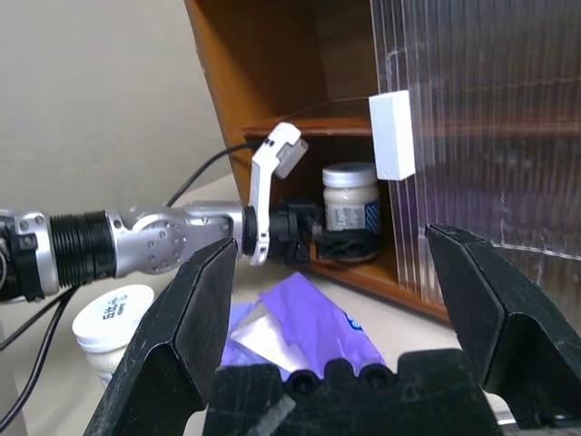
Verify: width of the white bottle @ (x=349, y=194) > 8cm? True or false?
False.
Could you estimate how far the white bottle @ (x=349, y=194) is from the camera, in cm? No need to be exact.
33
